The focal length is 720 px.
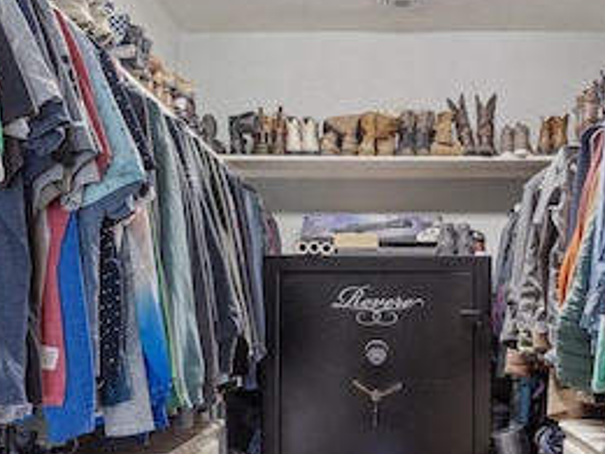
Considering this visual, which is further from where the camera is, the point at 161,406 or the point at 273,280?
the point at 273,280

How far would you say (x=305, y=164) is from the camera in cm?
330

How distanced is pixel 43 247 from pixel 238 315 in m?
0.93

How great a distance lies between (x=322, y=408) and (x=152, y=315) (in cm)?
160

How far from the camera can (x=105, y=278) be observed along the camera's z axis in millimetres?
1379

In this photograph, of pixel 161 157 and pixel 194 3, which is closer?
pixel 161 157

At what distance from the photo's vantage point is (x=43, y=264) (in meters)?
1.18

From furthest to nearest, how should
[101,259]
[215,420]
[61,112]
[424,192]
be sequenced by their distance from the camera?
[424,192]
[215,420]
[101,259]
[61,112]

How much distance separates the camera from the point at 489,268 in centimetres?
293

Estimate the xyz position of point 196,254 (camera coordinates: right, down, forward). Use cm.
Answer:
(-26, 8, 185)

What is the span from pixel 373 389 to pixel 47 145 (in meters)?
2.05

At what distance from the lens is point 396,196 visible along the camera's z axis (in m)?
3.56

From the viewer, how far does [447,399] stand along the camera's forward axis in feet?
9.37

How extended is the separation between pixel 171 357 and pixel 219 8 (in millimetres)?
2288

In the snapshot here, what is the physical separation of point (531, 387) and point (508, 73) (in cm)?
157

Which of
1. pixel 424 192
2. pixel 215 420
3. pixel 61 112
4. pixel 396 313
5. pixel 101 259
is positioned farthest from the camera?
pixel 424 192

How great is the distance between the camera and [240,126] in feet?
10.9

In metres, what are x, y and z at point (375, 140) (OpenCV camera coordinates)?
(0.34, -0.37, 3.27)

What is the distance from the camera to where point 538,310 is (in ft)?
7.57

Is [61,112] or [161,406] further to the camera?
[161,406]

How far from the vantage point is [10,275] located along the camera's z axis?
1065 millimetres

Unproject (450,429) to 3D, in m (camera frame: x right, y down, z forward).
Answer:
(0.61, 0.83, 2.83)

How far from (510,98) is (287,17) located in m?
1.14
